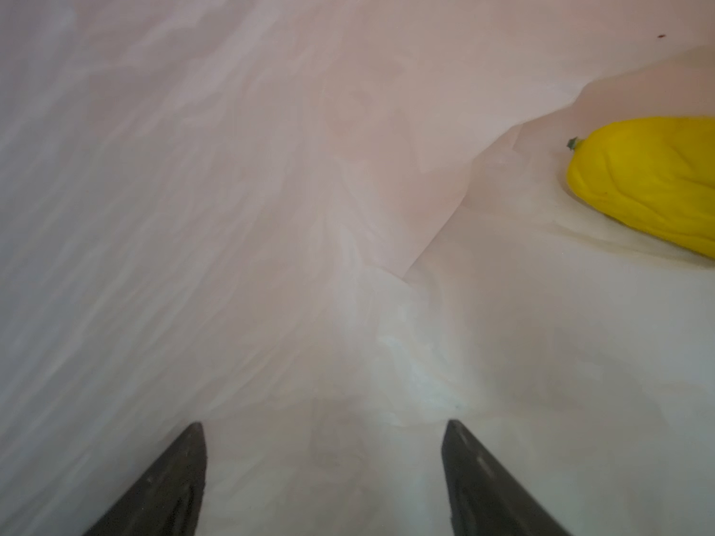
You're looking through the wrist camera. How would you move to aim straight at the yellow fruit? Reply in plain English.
Move 190 mm right and 40 mm up.
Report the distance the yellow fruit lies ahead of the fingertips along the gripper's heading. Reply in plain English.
102 mm.
